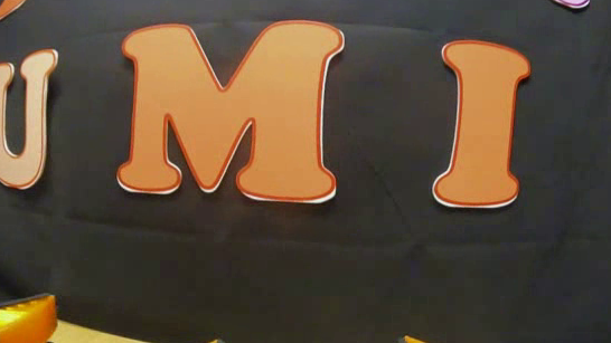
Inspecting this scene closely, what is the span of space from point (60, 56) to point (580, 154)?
0.960 meters

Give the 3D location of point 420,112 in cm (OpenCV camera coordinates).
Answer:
(16.7, -10.0, 49.9)

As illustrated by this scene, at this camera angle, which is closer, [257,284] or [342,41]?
[342,41]

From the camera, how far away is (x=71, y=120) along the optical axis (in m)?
0.528

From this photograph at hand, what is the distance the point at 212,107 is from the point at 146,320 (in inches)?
18.35

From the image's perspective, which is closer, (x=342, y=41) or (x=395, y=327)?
(x=342, y=41)

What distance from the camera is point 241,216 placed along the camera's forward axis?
0.534 meters

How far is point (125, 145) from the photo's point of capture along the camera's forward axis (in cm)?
52.8

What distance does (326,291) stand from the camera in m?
0.549

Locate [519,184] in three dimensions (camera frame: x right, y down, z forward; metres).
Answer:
(0.347, 0.020, 0.505)

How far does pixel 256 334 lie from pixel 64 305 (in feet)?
1.431

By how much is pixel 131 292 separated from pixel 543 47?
2.898 feet

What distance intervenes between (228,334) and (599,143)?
0.790 metres

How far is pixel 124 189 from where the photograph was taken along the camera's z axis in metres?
0.538

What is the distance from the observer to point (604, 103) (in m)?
0.474

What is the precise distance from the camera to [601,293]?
1.699 ft

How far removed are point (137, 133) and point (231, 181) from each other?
17.9cm

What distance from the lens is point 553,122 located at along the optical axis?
1.601 feet

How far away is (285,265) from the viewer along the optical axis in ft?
1.786

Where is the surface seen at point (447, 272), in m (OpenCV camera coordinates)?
(0.233, 0.185, 0.533)
